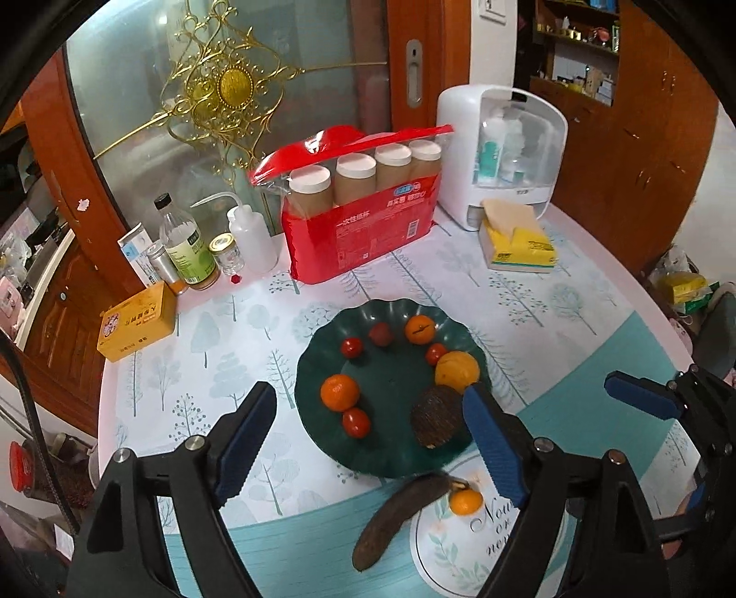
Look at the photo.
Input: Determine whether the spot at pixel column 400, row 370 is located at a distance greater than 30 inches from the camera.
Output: No
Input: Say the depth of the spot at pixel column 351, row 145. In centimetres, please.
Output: 33.4 centimetres or so.
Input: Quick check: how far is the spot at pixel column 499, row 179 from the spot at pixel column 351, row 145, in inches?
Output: 12.3 inches
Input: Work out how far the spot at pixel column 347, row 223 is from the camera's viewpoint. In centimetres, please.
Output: Its depth is about 39.1 centimetres.
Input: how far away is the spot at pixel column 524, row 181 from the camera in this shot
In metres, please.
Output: It's about 0.454 metres away.
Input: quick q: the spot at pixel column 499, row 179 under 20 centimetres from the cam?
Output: No
